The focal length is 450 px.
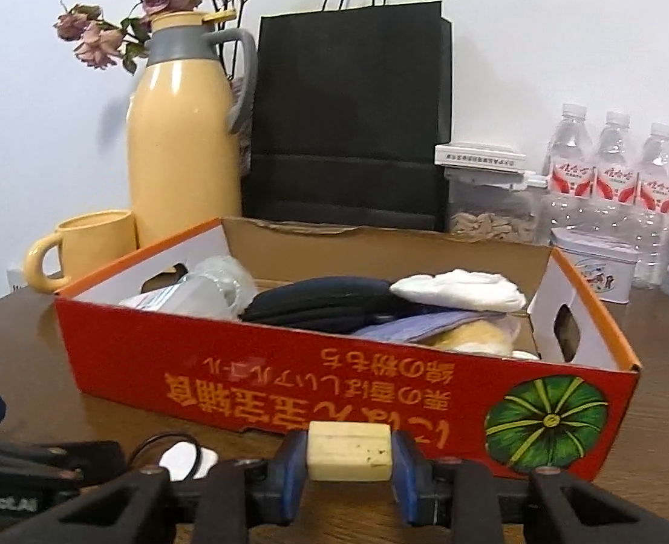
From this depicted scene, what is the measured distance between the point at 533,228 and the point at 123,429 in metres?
0.446

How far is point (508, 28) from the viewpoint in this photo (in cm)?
52.6

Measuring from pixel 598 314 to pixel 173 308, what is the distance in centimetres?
24.9

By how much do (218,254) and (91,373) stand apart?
0.658ft

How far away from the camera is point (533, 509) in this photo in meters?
0.076

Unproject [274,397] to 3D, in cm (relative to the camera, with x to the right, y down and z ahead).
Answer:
(-3.0, 6.1, 21.6)

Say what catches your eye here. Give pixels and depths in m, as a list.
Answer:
- cream block [347, 451]: 0.126 m

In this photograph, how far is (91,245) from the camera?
437mm

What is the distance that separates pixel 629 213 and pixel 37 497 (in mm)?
628

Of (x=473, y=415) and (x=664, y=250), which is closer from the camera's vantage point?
(x=473, y=415)

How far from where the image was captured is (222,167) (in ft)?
1.648

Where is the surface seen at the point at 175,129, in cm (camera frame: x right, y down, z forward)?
(-17.4, -16.2, 46.1)

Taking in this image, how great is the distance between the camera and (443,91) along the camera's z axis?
1.621 feet

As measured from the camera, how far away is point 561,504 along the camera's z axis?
0.068 meters

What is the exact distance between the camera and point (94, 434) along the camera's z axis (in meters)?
0.226

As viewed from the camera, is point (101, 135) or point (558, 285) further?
point (101, 135)

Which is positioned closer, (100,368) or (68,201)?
(100,368)

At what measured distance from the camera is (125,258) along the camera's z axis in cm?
31.2
